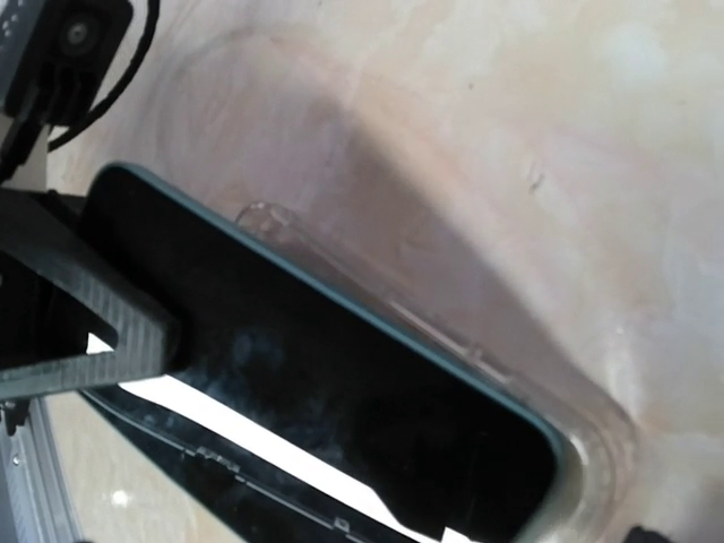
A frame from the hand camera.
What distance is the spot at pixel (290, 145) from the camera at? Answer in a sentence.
The z-distance from the camera to the spot at pixel (290, 145) is 20.8 centimetres.
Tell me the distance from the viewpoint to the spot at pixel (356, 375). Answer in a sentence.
The depth at the spot at pixel (356, 375) is 12.6 centimetres.
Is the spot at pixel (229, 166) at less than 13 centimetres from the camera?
no
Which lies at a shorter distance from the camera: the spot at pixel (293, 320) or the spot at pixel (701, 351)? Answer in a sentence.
Of the spot at pixel (293, 320) and the spot at pixel (701, 351), the one in front from the camera's view is the spot at pixel (701, 351).
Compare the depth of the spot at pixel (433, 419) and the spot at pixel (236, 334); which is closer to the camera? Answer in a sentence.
Between the spot at pixel (433, 419) and the spot at pixel (236, 334), the lens is nearest to the spot at pixel (433, 419).
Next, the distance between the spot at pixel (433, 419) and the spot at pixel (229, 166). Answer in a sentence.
The real-world distance between the spot at pixel (433, 419) and the spot at pixel (229, 166) is approximately 15.8 centimetres.
